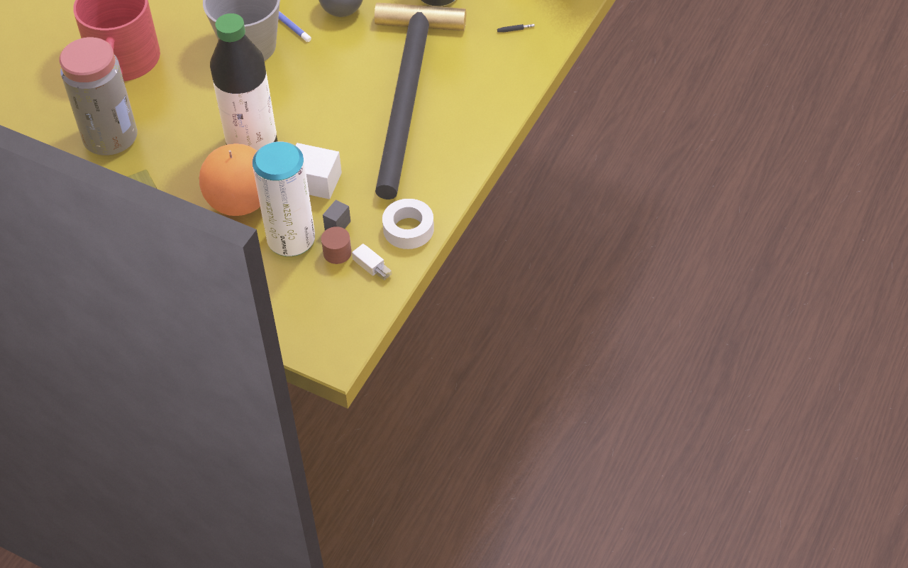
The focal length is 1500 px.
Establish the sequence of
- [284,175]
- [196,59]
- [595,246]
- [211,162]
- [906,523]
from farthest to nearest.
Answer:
[595,246], [906,523], [196,59], [211,162], [284,175]

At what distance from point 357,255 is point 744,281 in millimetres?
941

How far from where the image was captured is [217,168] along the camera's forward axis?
161.6 centimetres

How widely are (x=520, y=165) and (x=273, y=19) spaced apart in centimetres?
83.2

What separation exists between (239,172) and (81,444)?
34.8 cm

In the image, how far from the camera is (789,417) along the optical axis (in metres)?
2.21

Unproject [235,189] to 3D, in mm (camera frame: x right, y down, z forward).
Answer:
(-236, -102, 1612)

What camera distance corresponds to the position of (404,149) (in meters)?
1.70

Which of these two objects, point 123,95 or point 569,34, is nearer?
point 123,95

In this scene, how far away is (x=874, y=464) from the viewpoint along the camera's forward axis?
2161mm

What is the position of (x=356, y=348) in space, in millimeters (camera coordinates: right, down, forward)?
(-101, 67, 1555)

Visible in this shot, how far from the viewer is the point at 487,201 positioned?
2474 mm

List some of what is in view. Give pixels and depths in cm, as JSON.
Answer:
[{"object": "mug", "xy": [124, 39], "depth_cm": 174.7}, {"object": "can", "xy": [284, 198], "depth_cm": 154.8}]

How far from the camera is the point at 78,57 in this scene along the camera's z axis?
1.63 m

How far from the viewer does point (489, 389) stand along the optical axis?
7.390 ft

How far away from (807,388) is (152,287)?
1252mm

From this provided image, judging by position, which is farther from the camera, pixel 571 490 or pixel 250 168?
pixel 571 490

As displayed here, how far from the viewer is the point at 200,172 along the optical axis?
64.42 inches
